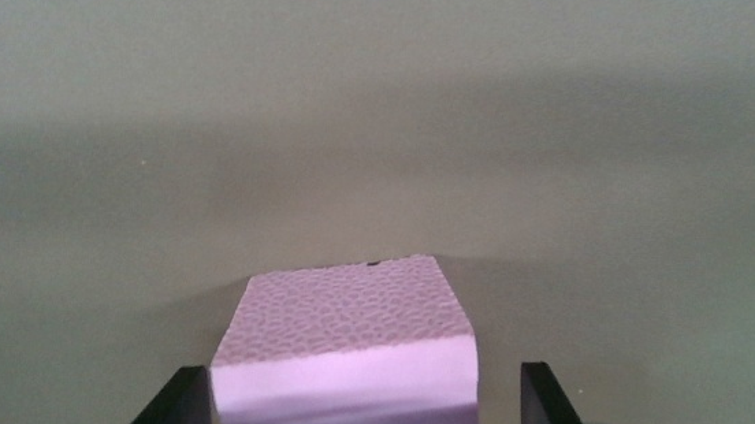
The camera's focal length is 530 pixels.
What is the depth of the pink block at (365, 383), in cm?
12.2
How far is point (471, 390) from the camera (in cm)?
12.6
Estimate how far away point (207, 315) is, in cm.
17.1
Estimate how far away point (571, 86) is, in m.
0.163
